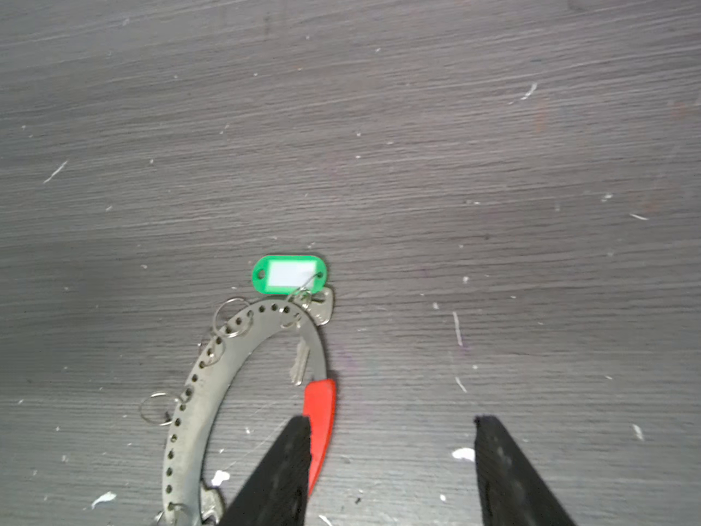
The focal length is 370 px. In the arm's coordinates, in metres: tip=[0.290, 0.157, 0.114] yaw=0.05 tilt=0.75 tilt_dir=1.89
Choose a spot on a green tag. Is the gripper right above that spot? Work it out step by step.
Green tag: pixel (282, 274)
Where the gripper would land: (440, 377)
Gap right in the image ~ -0.093 m
Gap up in the image ~ 0.054 m
Image right, in the arm's axes = (cos(yaw), sin(yaw)) = (cos(0.05), sin(0.05)) = (0.999, 0.050)
Image up, in the arm's axes = (-sin(yaw), cos(yaw)) = (-0.050, 0.999)
Move = gap right * image right + gap up * image up = -0.093 * (0.999, 0.050) + 0.054 * (-0.050, 0.999) = (-0.096, 0.049) m
New position = tip + move = (0.290, 0.157) + (-0.096, 0.049) = (0.194, 0.206) m
Length of the move = sqrt((-0.096)**2 + 0.049**2) = 0.108 m
Lined up (within 0.02 m)? 0.108 >= 0.02, so no
